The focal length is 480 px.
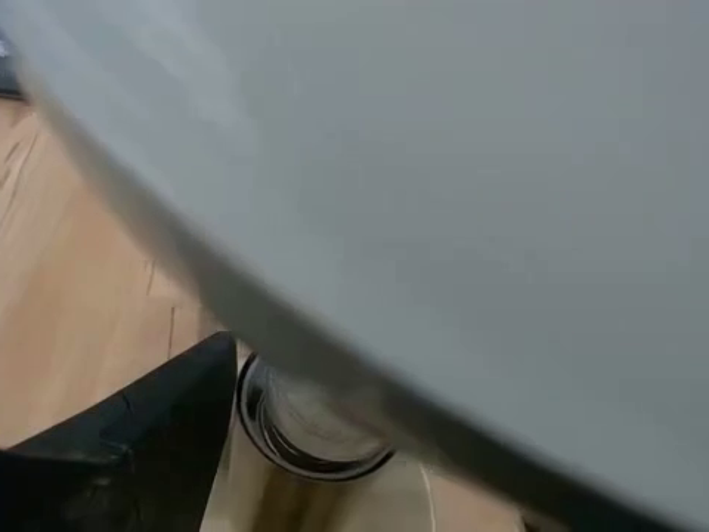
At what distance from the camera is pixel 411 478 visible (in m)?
0.18

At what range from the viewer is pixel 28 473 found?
39mm

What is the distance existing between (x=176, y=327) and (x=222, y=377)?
0.13m

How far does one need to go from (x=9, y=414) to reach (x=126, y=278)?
0.251 feet

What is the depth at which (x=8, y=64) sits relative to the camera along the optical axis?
1.054ft

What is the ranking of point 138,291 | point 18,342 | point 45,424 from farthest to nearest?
point 138,291 > point 18,342 > point 45,424

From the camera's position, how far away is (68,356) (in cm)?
18.5

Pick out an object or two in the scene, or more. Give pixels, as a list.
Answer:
- white globe [460,209]

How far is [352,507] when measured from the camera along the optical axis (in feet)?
0.55

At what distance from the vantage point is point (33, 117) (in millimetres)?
296

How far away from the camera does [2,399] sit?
16.7 cm

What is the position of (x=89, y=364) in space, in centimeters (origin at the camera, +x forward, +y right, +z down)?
(18.5, -10.8, 4.0)

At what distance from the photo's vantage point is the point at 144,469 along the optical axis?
2.37 inches

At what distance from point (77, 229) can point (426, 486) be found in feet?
0.67

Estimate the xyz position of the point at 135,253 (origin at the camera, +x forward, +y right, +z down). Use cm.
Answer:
(23.3, -11.1, -0.6)

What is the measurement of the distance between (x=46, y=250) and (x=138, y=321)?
0.07 meters

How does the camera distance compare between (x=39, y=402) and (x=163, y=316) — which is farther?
(x=163, y=316)

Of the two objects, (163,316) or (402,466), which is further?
(163,316)
